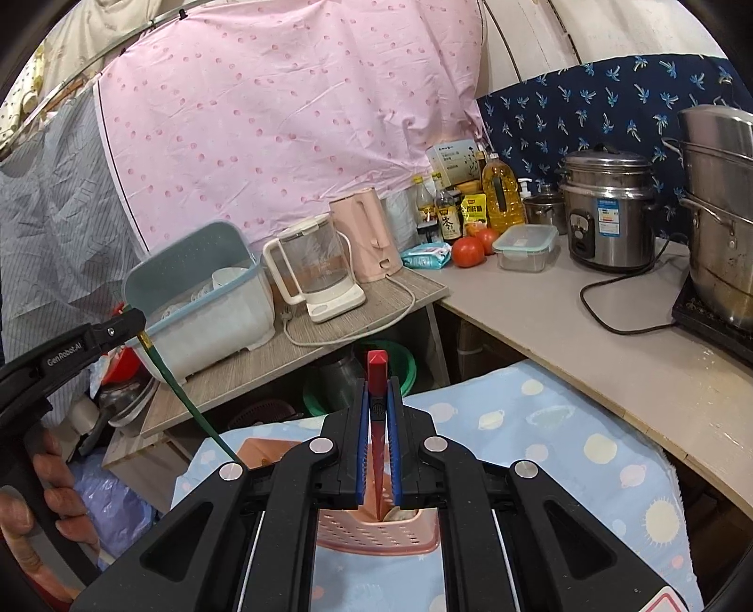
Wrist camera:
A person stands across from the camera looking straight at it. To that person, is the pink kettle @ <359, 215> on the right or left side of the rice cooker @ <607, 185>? Right
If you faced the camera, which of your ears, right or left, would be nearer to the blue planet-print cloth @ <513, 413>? Left
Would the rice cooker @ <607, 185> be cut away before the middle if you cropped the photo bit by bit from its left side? No
